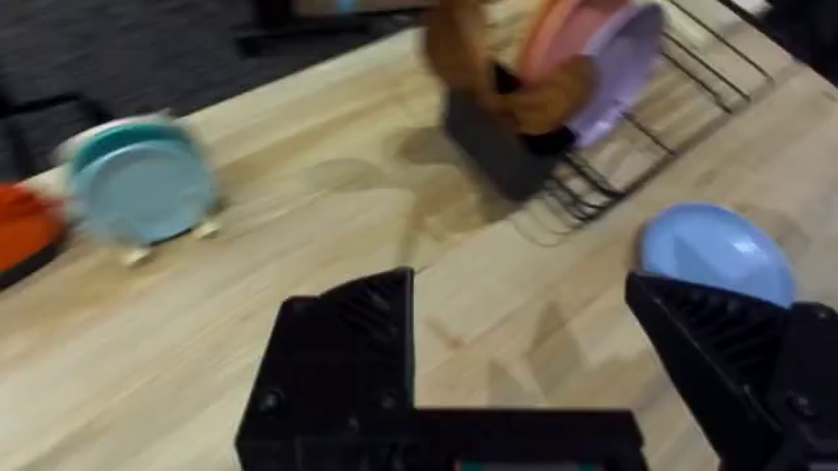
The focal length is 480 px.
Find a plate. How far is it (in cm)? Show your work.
Pixel: (714, 249)
Opposite edges: (642, 229), (792, 266)
Span in the image = √((792 − 642)² + (266 − 229)²) = 154 px
True span ≈ 17.8 cm
Depth = focal length × true span / span in the image = 480 × 17.8 / 154 = 55.5 cm
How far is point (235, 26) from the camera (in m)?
1.879
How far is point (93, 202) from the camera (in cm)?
41.2
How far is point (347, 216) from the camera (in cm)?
53.1
